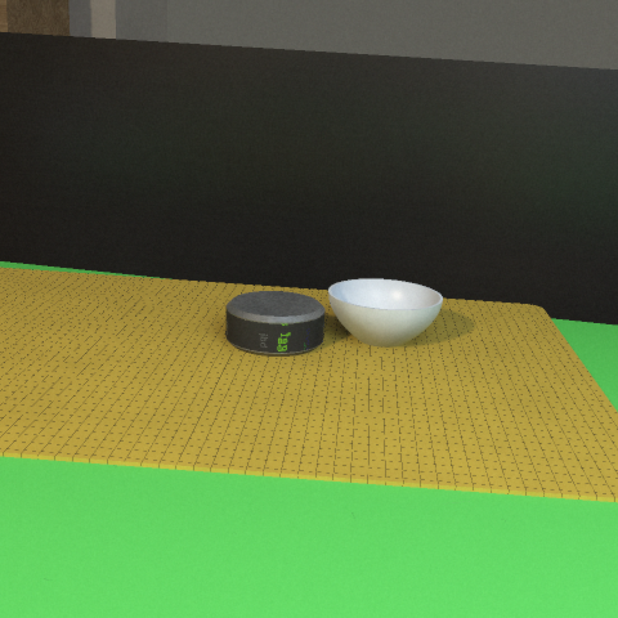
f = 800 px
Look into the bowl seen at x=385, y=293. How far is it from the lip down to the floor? 3.6 centimeters
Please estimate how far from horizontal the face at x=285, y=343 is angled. 90 degrees
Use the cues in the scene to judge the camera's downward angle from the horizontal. 17 degrees
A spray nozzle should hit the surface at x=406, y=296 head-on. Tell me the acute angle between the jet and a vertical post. 67 degrees
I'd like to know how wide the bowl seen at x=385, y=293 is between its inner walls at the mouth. 9.7 centimeters
